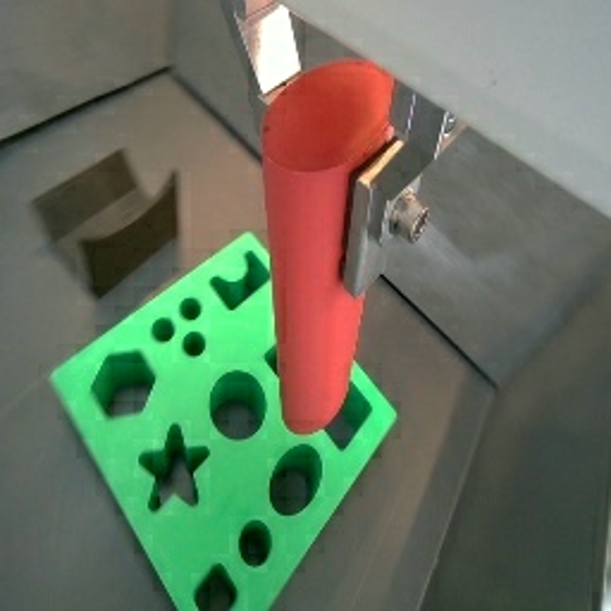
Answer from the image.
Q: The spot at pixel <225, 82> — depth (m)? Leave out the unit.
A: 0.598
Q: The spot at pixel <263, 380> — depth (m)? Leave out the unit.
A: 0.362
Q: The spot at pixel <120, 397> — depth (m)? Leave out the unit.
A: 0.370
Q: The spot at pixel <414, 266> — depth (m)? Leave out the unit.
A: 0.511
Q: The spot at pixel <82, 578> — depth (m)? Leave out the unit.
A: 0.303
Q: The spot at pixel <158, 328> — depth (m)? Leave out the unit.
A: 0.371
